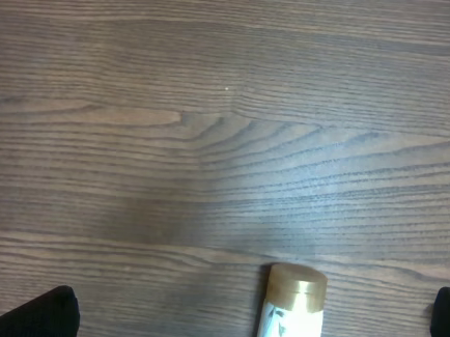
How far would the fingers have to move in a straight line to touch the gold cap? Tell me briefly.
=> About 17.4 cm from the gold cap.
